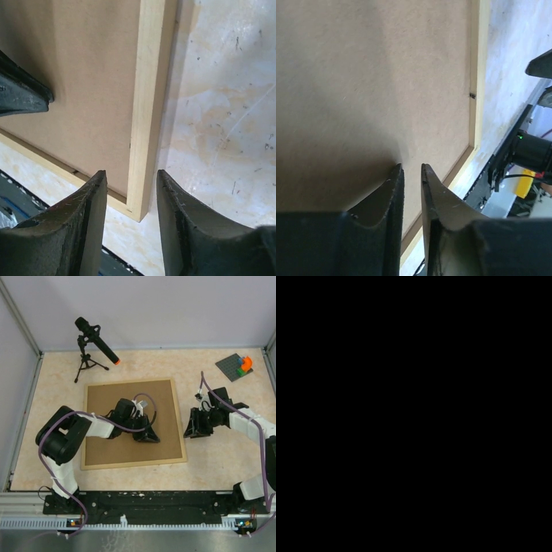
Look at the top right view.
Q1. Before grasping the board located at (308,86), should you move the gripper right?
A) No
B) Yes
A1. A

